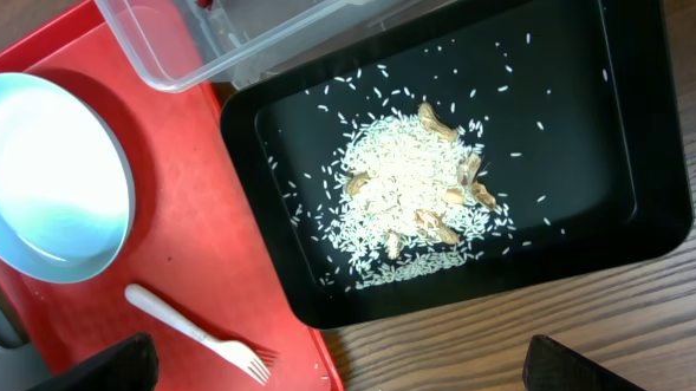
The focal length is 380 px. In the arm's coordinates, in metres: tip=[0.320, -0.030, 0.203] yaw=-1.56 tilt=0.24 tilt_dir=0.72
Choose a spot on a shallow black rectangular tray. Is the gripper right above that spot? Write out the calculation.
Shallow black rectangular tray: pixel (602, 161)
Spot straight below the gripper: (383, 192)
Offset right in the picture ≈ 0.148 m
Offset up in the picture ≈ 0.028 m
Picture right, in the arm's axes = (cos(yaw), sin(yaw)) = (cos(-1.56), sin(-1.56)) = (0.011, -1.000)
Picture up, in the arm's axes = (-sin(yaw), cos(yaw)) = (1.000, 0.011)
Move = offset right * picture right + offset up * picture up = 0.148 * (0.011, -1.000) + 0.028 * (1.000, 0.011) = (0.030, -0.148) m
New position = tip + move = (0.320, -0.030) + (0.030, -0.148) = (0.350, -0.178) m
Length of the move = sqrt(0.030^2 + (-0.148)^2) = 0.151 m
Lined up (within 0.02 m)? 0.151 >= 0.02, so no
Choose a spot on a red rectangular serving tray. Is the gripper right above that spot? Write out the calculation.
Red rectangular serving tray: pixel (195, 254)
Spot straight below the gripper: (383, 192)
Offset right in the picture ≈ -0.165 m
Offset up in the picture ≈ -0.064 m
Picture right, in the arm's axes = (cos(yaw), sin(yaw)) = (cos(-1.56), sin(-1.56)) = (0.011, -1.000)
Picture up, in the arm's axes = (-sin(yaw), cos(yaw)) = (1.000, 0.011)
Move = offset right * picture right + offset up * picture up = -0.165 * (0.011, -1.000) + (-0.064) * (1.000, 0.011) = (-0.066, 0.164) m
New position = tip + move = (0.320, -0.030) + (-0.066, 0.164) = (0.254, 0.134) m
Length of the move = sqrt((-0.066)^2 + 0.164^2) = 0.177 m
Lined up (within 0.02 m)? 0.177 >= 0.02, so no
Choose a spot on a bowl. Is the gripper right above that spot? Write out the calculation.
Bowl: pixel (51, 182)
Spot straight below the gripper: (383, 192)
Offset right in the picture ≈ -0.302 m
Offset up in the picture ≈ -0.004 m
Picture right, in the arm's axes = (cos(yaw), sin(yaw)) = (cos(-1.56), sin(-1.56)) = (0.011, -1.000)
Picture up, in the arm's axes = (-sin(yaw), cos(yaw)) = (1.000, 0.011)
Move = offset right * picture right + offset up * picture up = -0.302 * (0.011, -1.000) + (-0.004) * (1.000, 0.011) = (-0.007, 0.302) m
New position = tip + move = (0.320, -0.030) + (-0.007, 0.302) = (0.313, 0.272) m
Length of the move = sqrt((-0.007)^2 + 0.302^2) = 0.302 m
Lined up (within 0.02 m)? 0.302 >= 0.02, so no
